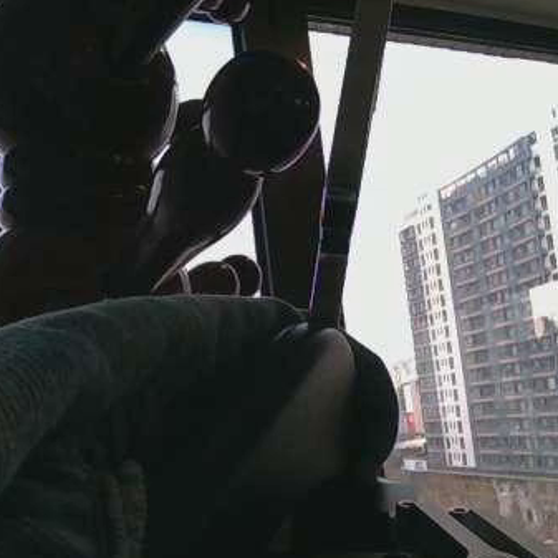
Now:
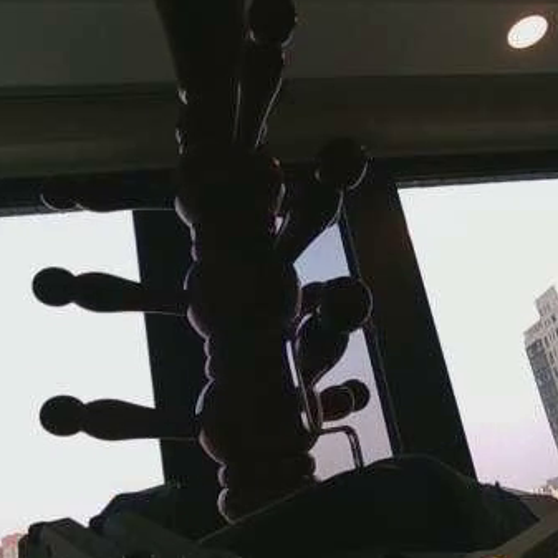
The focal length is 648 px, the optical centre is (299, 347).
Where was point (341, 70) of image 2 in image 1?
out of view
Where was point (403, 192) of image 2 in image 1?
[313, 34]
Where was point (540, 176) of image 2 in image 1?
[464, 45]
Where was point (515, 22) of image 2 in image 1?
out of view
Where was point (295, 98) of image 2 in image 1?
out of view
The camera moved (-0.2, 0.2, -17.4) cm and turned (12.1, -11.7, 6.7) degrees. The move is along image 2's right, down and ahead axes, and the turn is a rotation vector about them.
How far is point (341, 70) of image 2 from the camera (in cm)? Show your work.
In image 1: out of view, so can't triangulate
Estimated depth ≈ 147.0 cm
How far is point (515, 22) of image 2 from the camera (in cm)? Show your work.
In image 1: out of view, so can't triangulate
Estimated depth ≈ 137.3 cm
